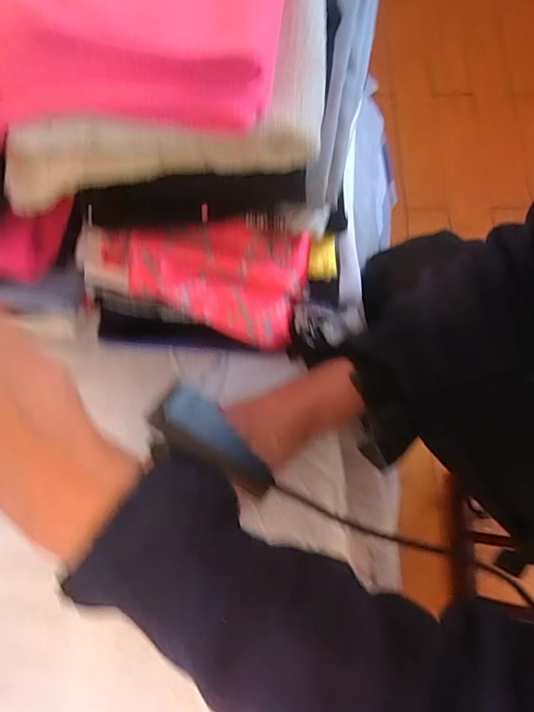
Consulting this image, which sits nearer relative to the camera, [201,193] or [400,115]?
[201,193]

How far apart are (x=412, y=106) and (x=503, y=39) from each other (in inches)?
10.77

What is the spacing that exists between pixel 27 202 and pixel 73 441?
0.587 ft

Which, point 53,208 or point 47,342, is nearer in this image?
point 53,208

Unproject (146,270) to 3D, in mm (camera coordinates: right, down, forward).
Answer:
(-80, -57, 315)

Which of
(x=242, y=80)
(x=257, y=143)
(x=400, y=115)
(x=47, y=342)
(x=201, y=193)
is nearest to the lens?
(x=242, y=80)

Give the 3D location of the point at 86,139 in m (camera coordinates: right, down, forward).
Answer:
(-0.098, -0.118, 0.259)

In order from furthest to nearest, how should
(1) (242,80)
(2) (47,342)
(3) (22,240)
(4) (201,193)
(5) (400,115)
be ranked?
(5) (400,115) > (2) (47,342) > (3) (22,240) > (4) (201,193) > (1) (242,80)

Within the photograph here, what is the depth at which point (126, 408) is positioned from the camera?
408 millimetres

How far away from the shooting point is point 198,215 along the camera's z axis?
309 millimetres

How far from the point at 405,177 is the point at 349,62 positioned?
0.954 metres

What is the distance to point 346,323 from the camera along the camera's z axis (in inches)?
17.32

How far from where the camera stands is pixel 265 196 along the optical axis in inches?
11.64

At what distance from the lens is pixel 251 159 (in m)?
0.268

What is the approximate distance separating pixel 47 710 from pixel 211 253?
0.345m

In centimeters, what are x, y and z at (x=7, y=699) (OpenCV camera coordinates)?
(-18.6, 24.7, 34.2)

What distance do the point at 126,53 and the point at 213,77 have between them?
0.136 ft

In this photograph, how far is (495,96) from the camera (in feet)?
3.825

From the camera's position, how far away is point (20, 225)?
1.040 ft

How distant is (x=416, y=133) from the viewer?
3.657 ft

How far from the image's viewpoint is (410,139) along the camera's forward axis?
3.669 ft

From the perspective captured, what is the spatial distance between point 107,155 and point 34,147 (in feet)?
0.148
